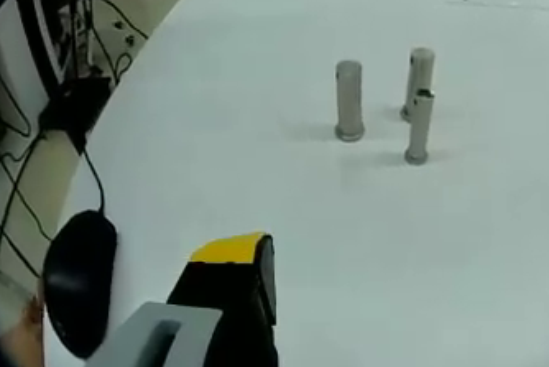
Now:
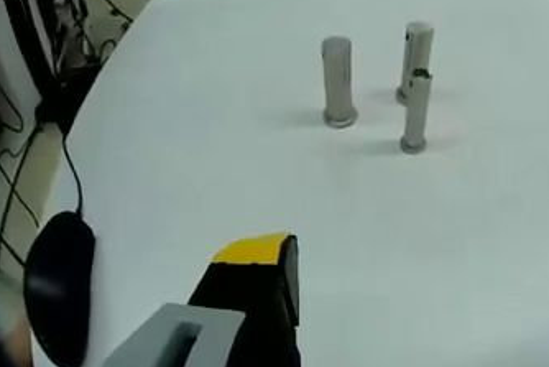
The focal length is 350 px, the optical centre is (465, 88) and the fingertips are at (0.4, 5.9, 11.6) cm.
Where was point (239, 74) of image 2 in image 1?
[253, 91]
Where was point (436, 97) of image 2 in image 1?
[437, 114]
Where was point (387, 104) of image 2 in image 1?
[392, 121]
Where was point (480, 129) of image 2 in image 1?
[478, 144]
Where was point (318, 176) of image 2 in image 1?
[328, 185]
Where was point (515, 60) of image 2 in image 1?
[511, 81]
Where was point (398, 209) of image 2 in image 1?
[402, 215]
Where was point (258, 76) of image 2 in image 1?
[272, 93]
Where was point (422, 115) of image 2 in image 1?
[425, 131]
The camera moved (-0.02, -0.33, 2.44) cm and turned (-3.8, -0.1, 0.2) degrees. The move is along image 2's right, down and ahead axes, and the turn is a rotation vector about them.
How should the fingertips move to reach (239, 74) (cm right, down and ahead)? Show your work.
In image 1: (253, 91)
Lens distortion: too large to triangulate
Estimated depth ≈ 26.0 cm
Right of the camera ≈ -19.8 cm
Down from the camera ≈ -1.2 cm
Offset = (right, down, depth) - fingertips = (-19.8, -1.2, 26.0) - (0.4, 5.9, 11.6) = (-20.2, -7.1, 14.4) cm
Between the fingers? no
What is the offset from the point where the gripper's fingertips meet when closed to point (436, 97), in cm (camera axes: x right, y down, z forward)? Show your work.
In image 1: (437, 114)
Lens distortion: small
Corrected for the turn = (437, 114) rotated by (3.8, 0.1, -0.2) degrees = (438, 91)
Shift in y = 91 - 97 = -6 px, too small to triangulate
Estimated depth ≈ 29.0 cm
Right of the camera = (x - centre x) × depth / focal length = (436 - 465) × 29.0 / 350 = -2.4 cm
Down from the camera = (y - centre y) × depth / focal length = (97 - 88) × 29.0 / 350 = 0.7 cm
Offset = (right, down, depth) - fingertips = (-2.4, 0.7, 29.0) - (0.4, 5.9, 11.6) = (-2.8, -5.2, 17.4) cm
Between the fingers? no
